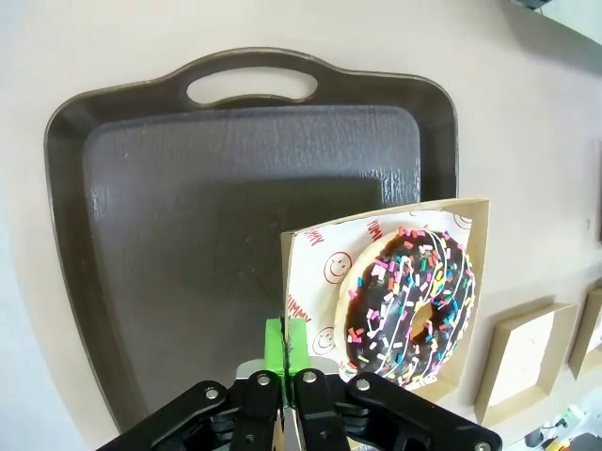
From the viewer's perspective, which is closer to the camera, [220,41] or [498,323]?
[220,41]

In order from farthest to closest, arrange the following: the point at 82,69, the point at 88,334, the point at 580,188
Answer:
the point at 580,188 → the point at 88,334 → the point at 82,69

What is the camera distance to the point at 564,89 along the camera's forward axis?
264 mm

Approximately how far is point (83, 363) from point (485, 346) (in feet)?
1.28

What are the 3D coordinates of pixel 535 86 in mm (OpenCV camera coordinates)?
(231, -141, 256)

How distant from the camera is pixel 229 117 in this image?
0.713 ft

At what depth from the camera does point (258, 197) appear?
23.2cm

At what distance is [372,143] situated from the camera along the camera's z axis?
0.24 meters

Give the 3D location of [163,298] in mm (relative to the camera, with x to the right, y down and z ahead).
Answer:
(-101, 50, 235)

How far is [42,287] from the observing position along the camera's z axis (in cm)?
21.4

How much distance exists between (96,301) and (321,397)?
0.676 feet

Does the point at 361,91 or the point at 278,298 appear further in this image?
the point at 278,298

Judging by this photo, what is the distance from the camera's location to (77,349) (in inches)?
9.06

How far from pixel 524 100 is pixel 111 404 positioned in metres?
0.46

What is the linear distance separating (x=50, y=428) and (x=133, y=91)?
1.111 feet

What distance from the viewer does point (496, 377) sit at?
291 mm

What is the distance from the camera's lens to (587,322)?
33.9 cm
